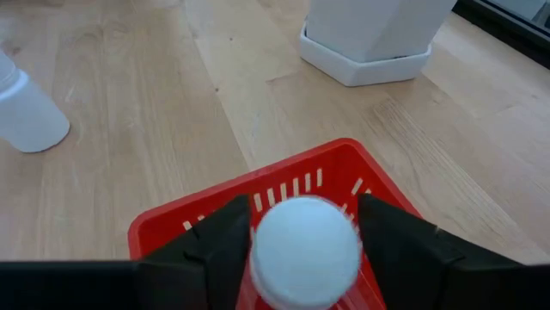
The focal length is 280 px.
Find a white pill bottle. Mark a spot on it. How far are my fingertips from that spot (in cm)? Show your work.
Where the fingertips would meet: pixel (303, 203), depth ~ 10.9 cm
White pill bottle: pixel (306, 250), depth ~ 8.8 cm
Forward = object depth - fingertip depth = 8.8 - 10.9 = -2.1 cm
Right of the fingertips ~ -0.1 cm
Down from the fingertips ~ 1.1 cm
Straight-line distance = sqrt(forward**2 + right**2 + down**2) = sqrt((-2.1)**2 + (-0.1)**2 + 1.1**2) = 2.4 cm
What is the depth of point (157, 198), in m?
0.188
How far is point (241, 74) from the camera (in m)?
0.266
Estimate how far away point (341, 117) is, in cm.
23.0
